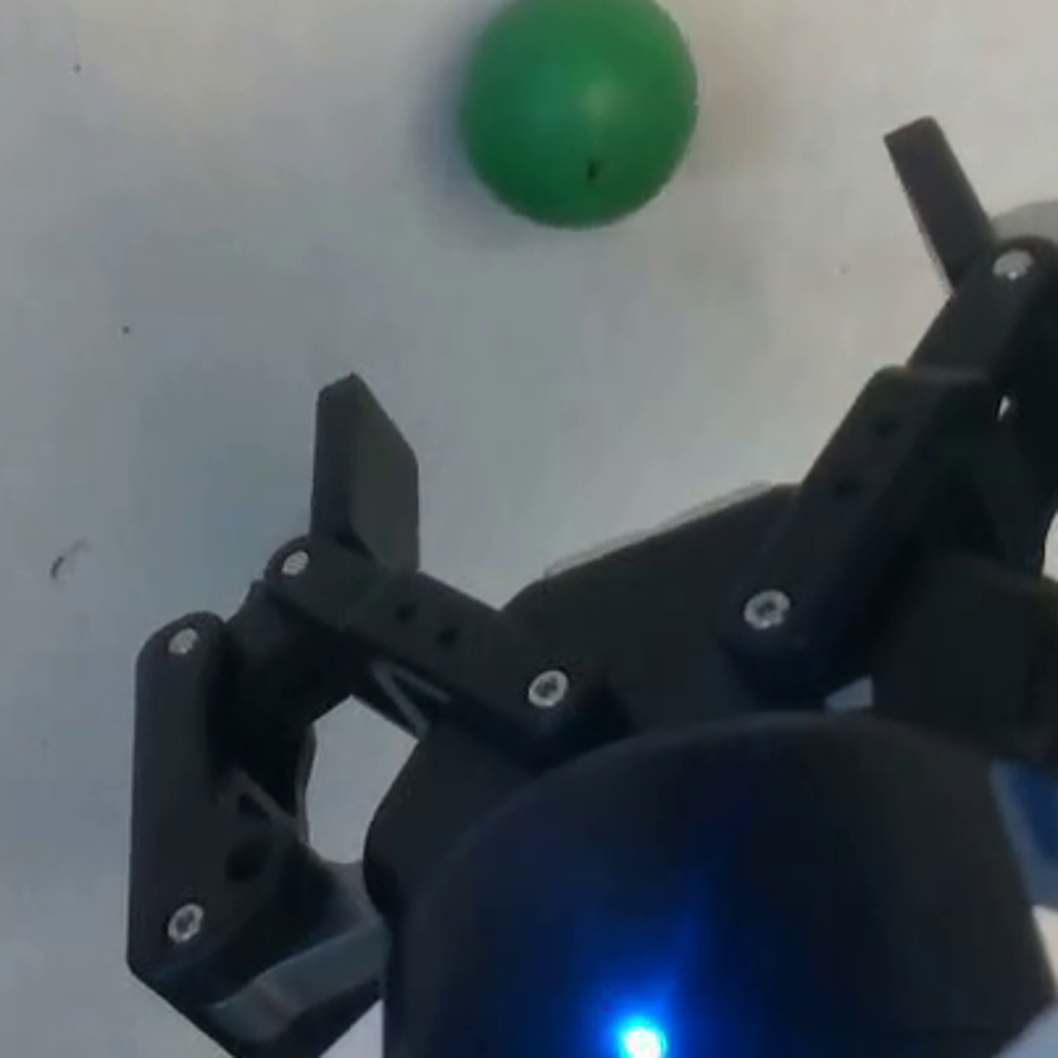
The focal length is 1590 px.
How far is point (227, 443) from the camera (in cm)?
37.2
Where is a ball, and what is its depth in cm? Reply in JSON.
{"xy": [580, 103], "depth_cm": 27.8}
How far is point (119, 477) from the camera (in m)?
0.379
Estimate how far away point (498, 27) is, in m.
0.287
